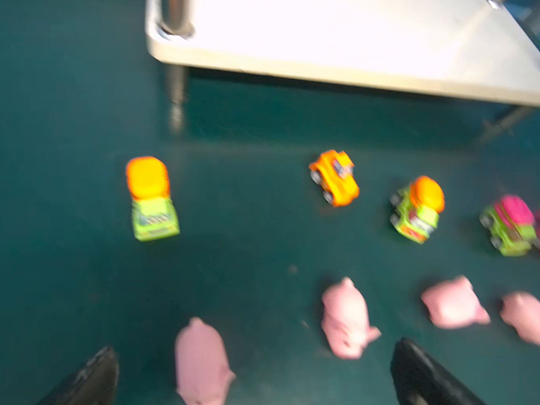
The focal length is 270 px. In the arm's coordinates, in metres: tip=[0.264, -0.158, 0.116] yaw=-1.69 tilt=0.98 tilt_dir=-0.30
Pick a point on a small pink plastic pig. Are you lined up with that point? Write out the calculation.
Small pink plastic pig: pixel (205, 375)
Going straight down, the gripper lands at: (215, 356)
Error right in the image ~ -0.005 m
Error up in the image ~ -0.009 m
Image right, in the arm's axes = (cos(yaw), sin(yaw)) = (cos(-1.69), sin(-1.69)) = (-0.119, -0.993)
Image up, in the arm's axes = (-sin(yaw), cos(yaw)) = (0.993, -0.119)
Move = error right * image right + error up * image up = -0.005 * (-0.119, -0.993) + (-0.009) * (0.993, -0.119) = (-0.008, 0.006) m
Target = tip + move = (0.264, -0.158) + (-0.008, 0.006) = (0.256, -0.152) m
Length of the move = sqrt((-0.008)**2 + 0.006**2) = 0.010 m
Lined up (within 0.02 m)? 0.010 < 0.02, so yes
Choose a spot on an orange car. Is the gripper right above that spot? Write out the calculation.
Orange car: pixel (332, 168)
Going straight down, the gripper lands at: (215, 356)
Error right in the image ~ 0.098 m
Error up in the image ~ 0.139 m
Image right, in the arm's axes = (cos(yaw), sin(yaw)) = (cos(-1.69), sin(-1.69)) = (-0.119, -0.993)
Image up, in the arm's axes = (-sin(yaw), cos(yaw)) = (0.993, -0.119)
Move = error right * image right + error up * image up = 0.098 * (-0.119, -0.993) + 0.139 * (0.993, -0.119) = (0.126, -0.114) m
Target = tip + move = (0.264, -0.158) + (0.126, -0.114) = (0.390, -0.272) m
Length of the move = sqrt(0.126**2 + (-0.114)**2) = 0.170 m
Lined up (within 0.02 m)? 0.170 >= 0.02, so no
